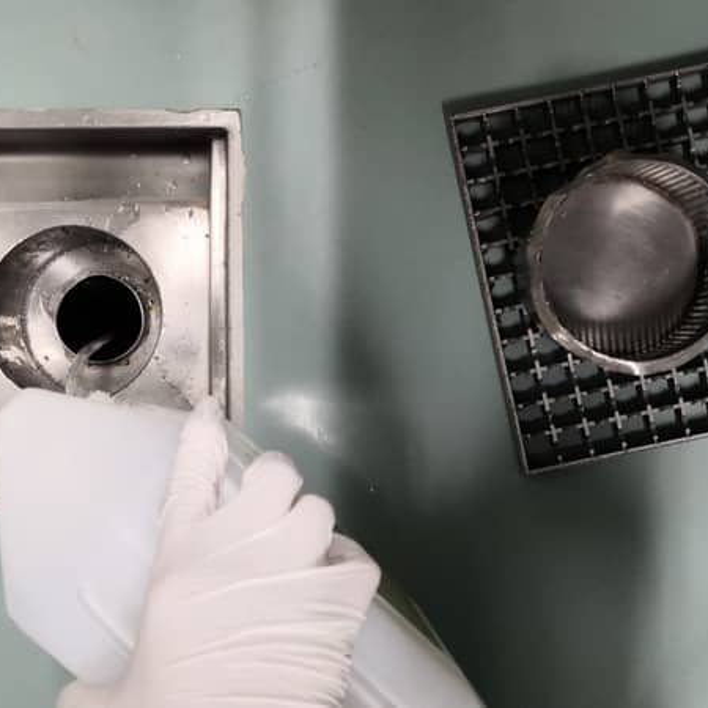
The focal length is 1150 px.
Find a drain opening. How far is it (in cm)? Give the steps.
Position in the image: (101, 318)
Edge pixels: (62, 301), (142, 334)
Size in pixels = sqrt((142 - 62)**2 + (334 - 301)**2) = 87 px
True size ~ 5.7 cm
Depth = focal length * true size / size in pixels = 1150 * 5.7 / 87 = 75.3 cm
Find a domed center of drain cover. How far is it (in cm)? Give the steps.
Position in the image: (619, 260)
Edge pixels: (551, 306), (685, 217)
Size in pixels = sqrt((685 - 551)**2 + (306 - 217)**2) = 161 px
True size ~ 9.7 cm
Depth = focal length * true size / size in pixels = 1150 * 9.7 / 161 = 69.3 cm
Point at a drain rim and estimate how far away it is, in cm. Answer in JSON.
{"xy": [43, 298], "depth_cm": 75.9}
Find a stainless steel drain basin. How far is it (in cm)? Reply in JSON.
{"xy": [27, 277], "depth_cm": 75.4}
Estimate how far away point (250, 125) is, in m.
0.70
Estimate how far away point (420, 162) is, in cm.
70.6
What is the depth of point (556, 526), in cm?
71.0
